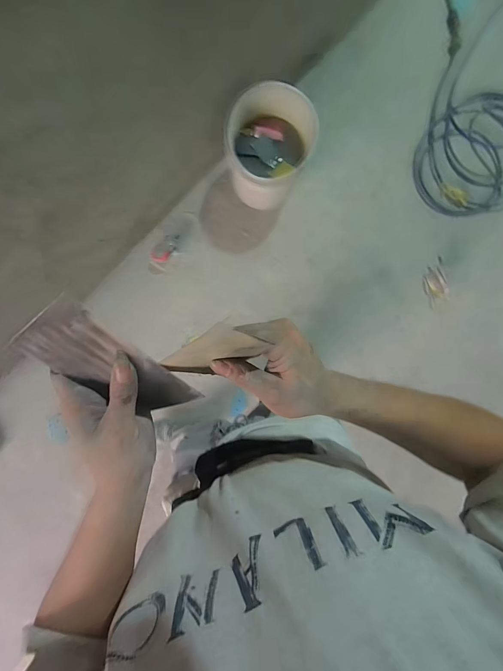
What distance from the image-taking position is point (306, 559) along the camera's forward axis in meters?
0.237

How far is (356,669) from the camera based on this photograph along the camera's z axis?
6.68 inches

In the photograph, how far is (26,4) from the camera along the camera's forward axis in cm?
50.3

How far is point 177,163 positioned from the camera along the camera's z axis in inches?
42.59

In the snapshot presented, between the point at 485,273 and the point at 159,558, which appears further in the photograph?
the point at 485,273

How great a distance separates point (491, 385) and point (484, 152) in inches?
39.47

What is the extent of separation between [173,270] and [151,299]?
15.0cm

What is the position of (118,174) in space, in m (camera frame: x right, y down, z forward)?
(-0.410, -0.496, 0.993)

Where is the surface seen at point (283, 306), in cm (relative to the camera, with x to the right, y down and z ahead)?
(13.1, -11.9, 133.7)

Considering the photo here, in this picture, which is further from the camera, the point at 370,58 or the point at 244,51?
the point at 370,58

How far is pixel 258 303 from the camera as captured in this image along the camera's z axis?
4.357 feet

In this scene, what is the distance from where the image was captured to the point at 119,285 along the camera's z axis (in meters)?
1.295

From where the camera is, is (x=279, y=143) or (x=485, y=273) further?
(x=485, y=273)

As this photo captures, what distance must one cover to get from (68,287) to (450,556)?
4.136 ft

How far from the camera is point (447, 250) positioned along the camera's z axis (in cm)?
136.8

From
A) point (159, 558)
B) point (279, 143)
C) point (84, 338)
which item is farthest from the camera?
point (279, 143)

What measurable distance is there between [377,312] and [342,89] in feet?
3.173

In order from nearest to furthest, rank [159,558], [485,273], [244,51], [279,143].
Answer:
[159,558] → [244,51] → [279,143] → [485,273]

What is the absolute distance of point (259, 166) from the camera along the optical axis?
1.168 m

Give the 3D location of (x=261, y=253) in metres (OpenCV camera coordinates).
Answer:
(0.041, -0.333, 1.304)

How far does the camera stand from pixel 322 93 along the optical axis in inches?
53.85

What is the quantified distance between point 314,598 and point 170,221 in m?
1.342

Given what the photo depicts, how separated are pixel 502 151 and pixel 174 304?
4.901 feet
